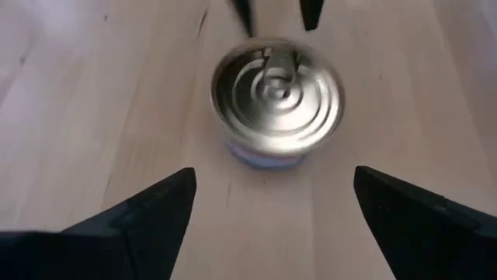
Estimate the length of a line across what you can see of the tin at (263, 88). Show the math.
Physical size ≈ 8.1 cm
Endpoints: (231, 50), (313, 147)
Size in pixels = √((313 − 231)² + (147 − 50)²) = 127 px
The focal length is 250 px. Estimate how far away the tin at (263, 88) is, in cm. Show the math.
Depth = focal length × physical size ÷ size in pixels = 250 × 8.1 ÷ 127 = 15.9 cm
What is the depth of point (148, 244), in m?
0.072
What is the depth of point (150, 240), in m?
0.073
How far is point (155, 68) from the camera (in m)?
0.208
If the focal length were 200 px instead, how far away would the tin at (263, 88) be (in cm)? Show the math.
Depth = focal length × physical size ÷ size in pixels = 200 × 8.1 ÷ 127 = 12.8 cm
